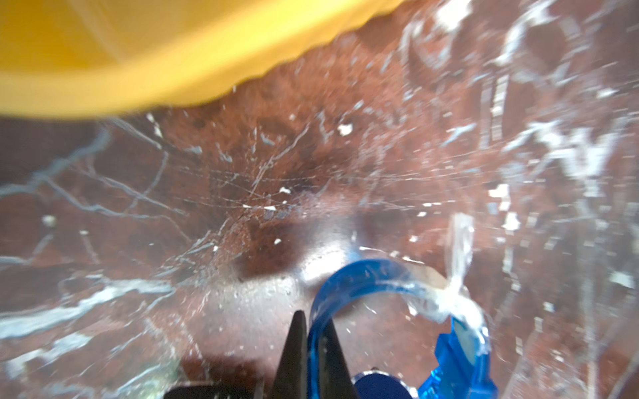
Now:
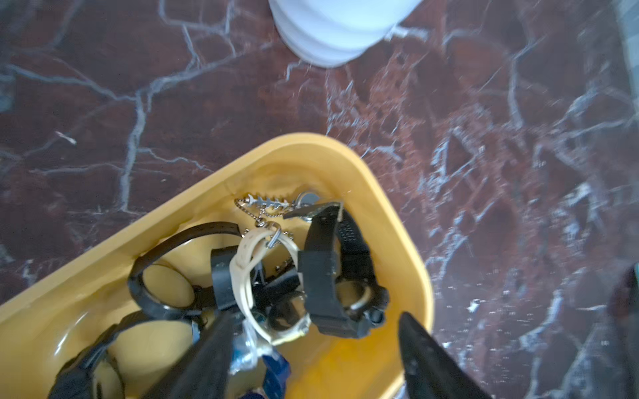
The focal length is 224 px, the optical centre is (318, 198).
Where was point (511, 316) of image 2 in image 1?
out of view
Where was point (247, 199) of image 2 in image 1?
out of view
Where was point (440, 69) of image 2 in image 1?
out of view
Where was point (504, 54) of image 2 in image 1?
out of view
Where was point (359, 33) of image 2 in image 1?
out of view
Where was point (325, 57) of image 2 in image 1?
out of view
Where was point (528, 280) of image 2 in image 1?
out of view
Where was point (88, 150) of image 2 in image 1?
out of view
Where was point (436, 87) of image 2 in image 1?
out of view
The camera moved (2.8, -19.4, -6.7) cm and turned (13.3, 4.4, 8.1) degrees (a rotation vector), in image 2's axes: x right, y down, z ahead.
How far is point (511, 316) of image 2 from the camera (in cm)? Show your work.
Same point in image 1: out of view, so can't triangulate
Estimated depth: about 26.1 cm
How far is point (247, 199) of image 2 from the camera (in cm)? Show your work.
Same point in image 1: out of view, so can't triangulate
Estimated depth: about 17.4 cm
